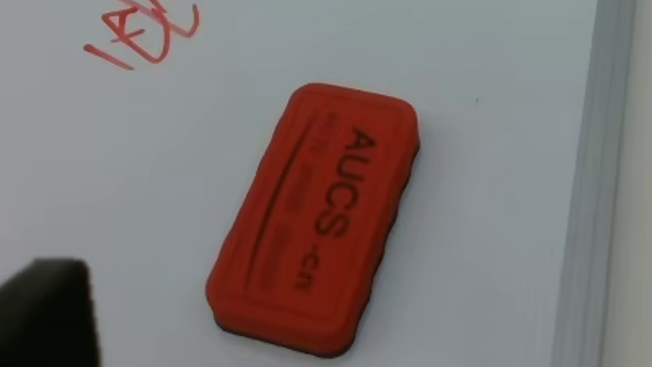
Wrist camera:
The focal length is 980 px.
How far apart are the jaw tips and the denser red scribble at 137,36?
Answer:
Roughly 39.1cm
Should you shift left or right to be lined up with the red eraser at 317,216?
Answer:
Left
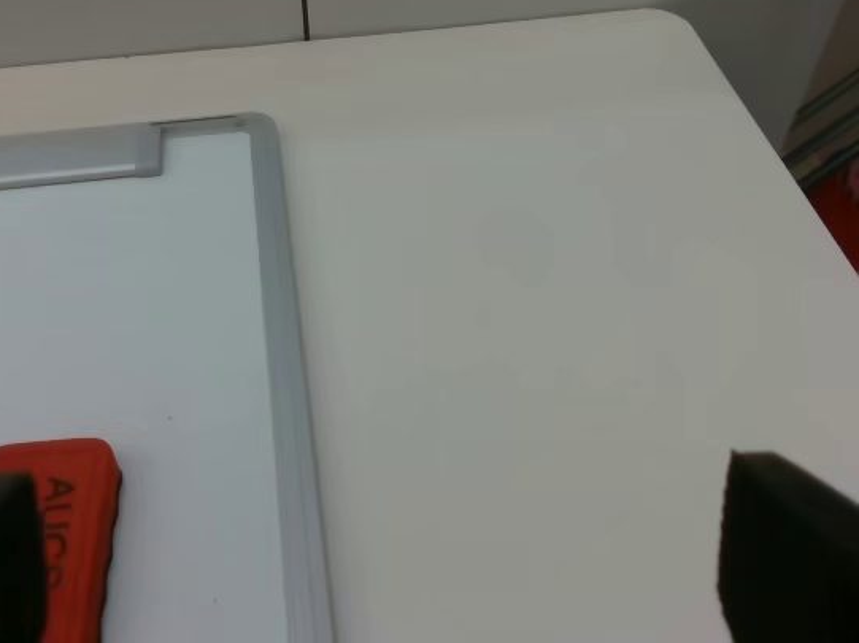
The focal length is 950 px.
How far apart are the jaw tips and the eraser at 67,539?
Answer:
Roughly 30.4cm
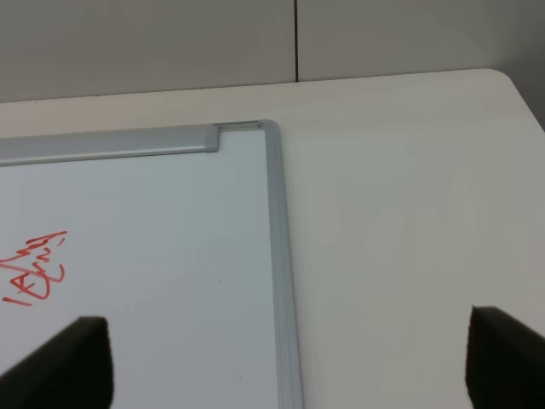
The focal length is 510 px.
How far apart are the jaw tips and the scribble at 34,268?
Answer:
Roughly 43.2cm
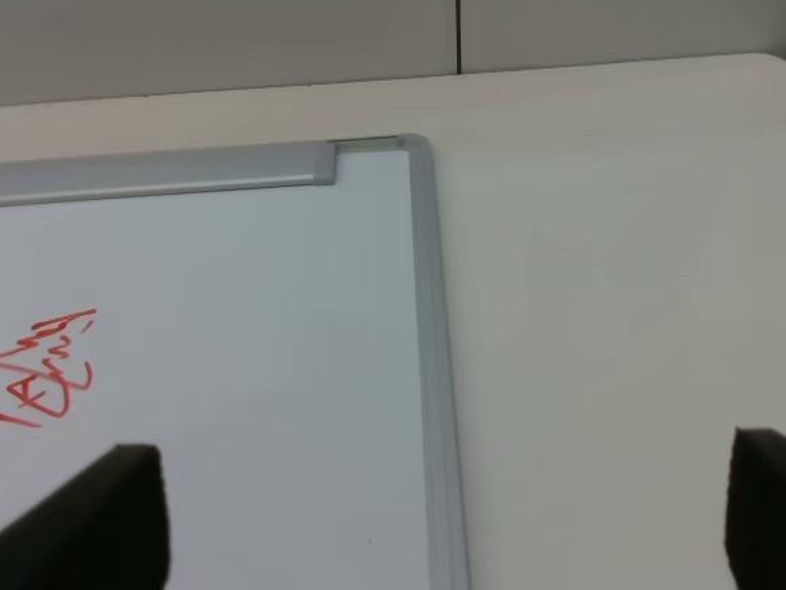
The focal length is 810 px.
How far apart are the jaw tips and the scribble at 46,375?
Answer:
Roughly 42.8cm
